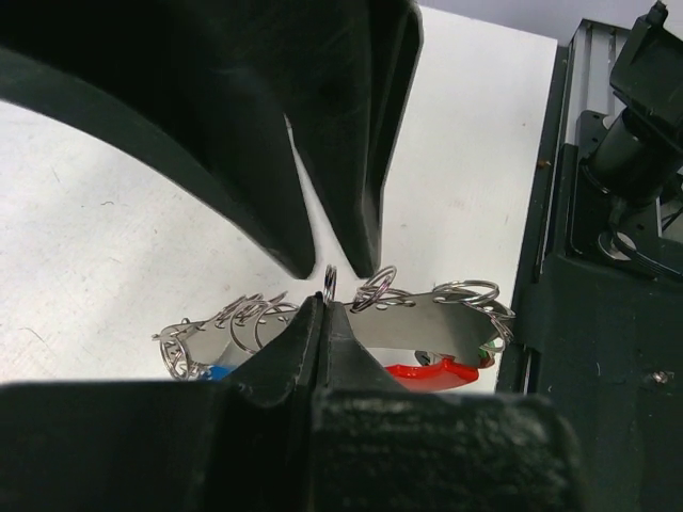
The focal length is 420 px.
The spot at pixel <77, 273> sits 30 cm from the camera.
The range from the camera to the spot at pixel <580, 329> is 30 cm.
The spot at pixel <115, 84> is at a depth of 7 cm.
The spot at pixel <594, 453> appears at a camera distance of 25 cm.
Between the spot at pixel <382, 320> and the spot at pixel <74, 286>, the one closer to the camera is the spot at pixel <382, 320>.
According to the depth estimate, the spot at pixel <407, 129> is 41 cm from the camera.
